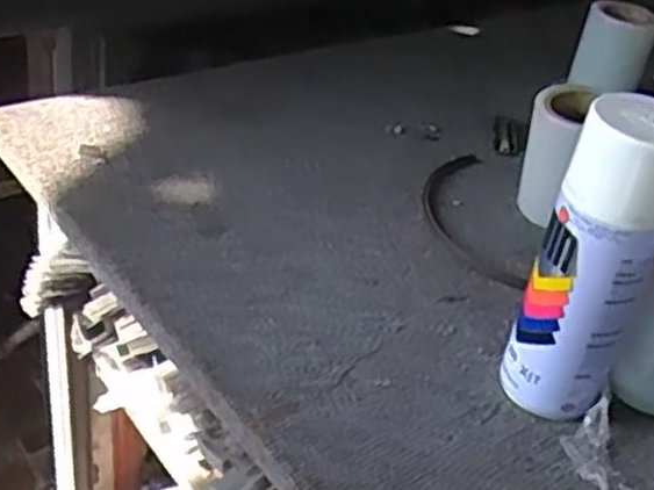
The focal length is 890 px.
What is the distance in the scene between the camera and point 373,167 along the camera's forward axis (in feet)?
2.65

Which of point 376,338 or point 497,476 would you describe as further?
point 376,338

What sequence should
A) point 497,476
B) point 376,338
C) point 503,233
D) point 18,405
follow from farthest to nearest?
point 18,405
point 503,233
point 376,338
point 497,476

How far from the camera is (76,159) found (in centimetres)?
74.0

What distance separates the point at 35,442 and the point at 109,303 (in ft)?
3.88

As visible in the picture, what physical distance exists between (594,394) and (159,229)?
1.113ft

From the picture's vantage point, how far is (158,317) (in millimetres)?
592

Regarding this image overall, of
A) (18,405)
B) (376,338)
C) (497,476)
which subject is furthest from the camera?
(18,405)

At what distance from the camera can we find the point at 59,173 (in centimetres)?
73.2

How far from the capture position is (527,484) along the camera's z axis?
0.53m

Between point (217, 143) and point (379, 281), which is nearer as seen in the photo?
point (379, 281)

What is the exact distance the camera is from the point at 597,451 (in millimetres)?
543

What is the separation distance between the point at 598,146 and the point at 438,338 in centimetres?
20.0

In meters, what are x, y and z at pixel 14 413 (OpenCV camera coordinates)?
(-0.633, 0.342, 1.822)

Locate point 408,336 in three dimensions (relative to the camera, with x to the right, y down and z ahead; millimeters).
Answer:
(57, 64, 621)

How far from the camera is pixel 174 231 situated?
68.4 centimetres

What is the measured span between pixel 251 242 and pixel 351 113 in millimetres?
248

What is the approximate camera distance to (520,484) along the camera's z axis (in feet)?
1.73

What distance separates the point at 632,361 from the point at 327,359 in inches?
7.76

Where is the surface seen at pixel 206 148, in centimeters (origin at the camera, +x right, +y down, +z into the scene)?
(-10.6, -8.5, 78.7)

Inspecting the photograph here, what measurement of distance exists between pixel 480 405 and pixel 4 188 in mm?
1190

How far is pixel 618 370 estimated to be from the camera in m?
0.57
